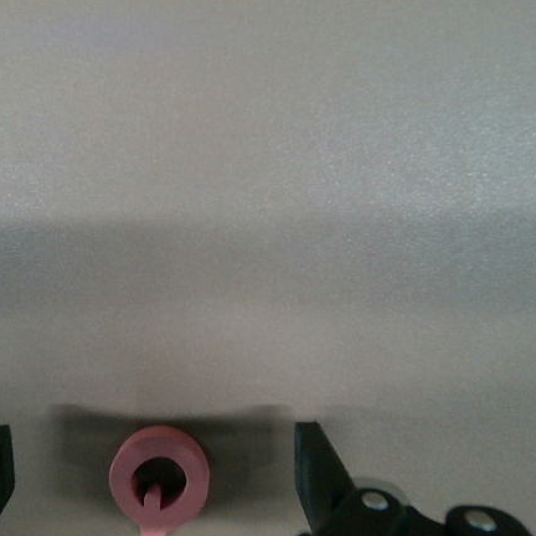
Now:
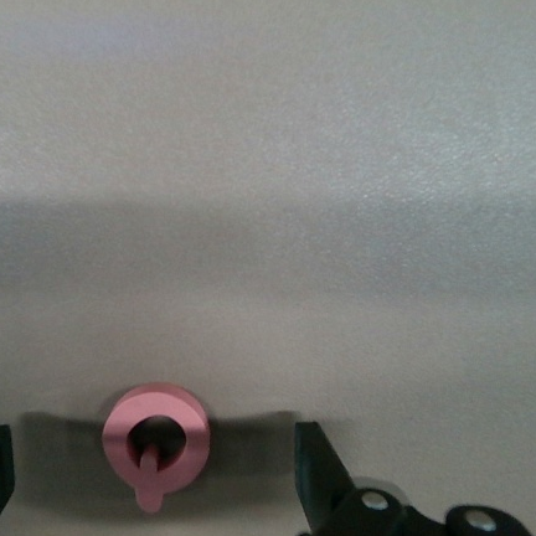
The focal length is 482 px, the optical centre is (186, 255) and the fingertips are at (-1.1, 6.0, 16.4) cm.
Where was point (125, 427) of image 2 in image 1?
[130, 467]
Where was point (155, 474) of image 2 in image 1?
[158, 512]
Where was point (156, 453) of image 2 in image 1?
[160, 491]
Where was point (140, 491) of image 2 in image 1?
[144, 528]
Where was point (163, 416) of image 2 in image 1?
[164, 458]
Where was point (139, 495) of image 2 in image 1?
[143, 532]
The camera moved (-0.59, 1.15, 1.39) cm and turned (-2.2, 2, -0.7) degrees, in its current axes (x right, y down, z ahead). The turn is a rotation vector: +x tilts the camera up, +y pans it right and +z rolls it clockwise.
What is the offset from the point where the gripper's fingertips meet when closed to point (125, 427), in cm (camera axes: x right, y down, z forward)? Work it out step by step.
Same point in image 1: (130, 467)
Lens distortion: small, but the point shifts too little to triangulate reliably
Depth ≈ 14.4 cm
Right of the camera = (x - centre x) × depth / focal length = (125 - 186) × 14.4 / 482 = -1.8 cm
Down from the camera = (y - centre y) × depth / focal length = (427 - 255) × 14.4 / 482 = 5.1 cm
Offset = (right, down, depth) - fingertips = (-1.8, 5.1, 14.4) - (-1.1, 6.0, 16.4) = (-0.7, -0.9, -2.0) cm
If I closed now, would that point be between the fingertips? maybe
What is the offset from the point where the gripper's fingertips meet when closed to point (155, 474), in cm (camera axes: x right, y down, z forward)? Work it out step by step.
Same point in image 1: (158, 512)
Lens distortion: small
With the camera's turn undone = (158, 512) rotated by (2.2, -2, 0.7) degrees = (139, 489)
Disparity in x = 139 - 155 = -16 px
Pixels from centre = 139 - 186 = -47 px
Depth = (focal length × move right - pixels from centre × move ahead) / disparity = (482 × (-0.59) - (-47) × 1.39) / (-16) = (-284.38 - (-65.33)) / (-16) = -219.05 / (-16) = 13.7 cm
Right of the camera = (x - centre x) × depth / focal length = (155 - 186) × 13.7 / 482 = -0.9 cm
Down from the camera = (y - centre y) × depth / focal length = (474 - 255) × 13.7 / 482 = 6.2 cm
Offset = (right, down, depth) - fingertips = (-0.9, 6.2, 13.7) - (-1.1, 6.0, 16.4) = (0.2, 0.2, -2.7) cm
If I closed now, would that point be between the fingertips? maybe
